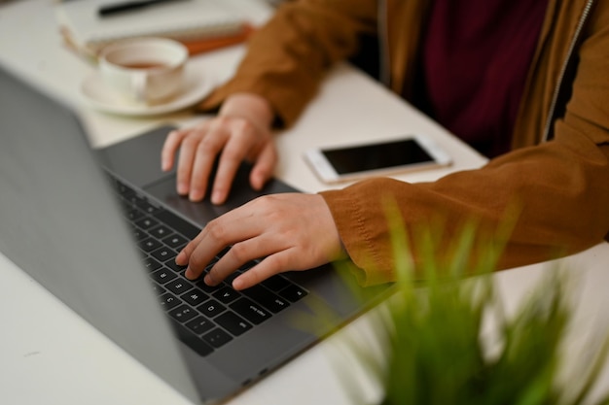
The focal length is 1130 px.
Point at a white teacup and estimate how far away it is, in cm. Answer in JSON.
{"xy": [144, 68], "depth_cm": 128.3}
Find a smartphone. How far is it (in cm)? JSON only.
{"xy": [376, 158], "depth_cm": 113.8}
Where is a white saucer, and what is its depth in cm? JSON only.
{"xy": [143, 110], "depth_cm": 122.2}
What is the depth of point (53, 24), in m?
1.483
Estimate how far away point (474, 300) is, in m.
0.717
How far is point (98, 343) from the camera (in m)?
0.896
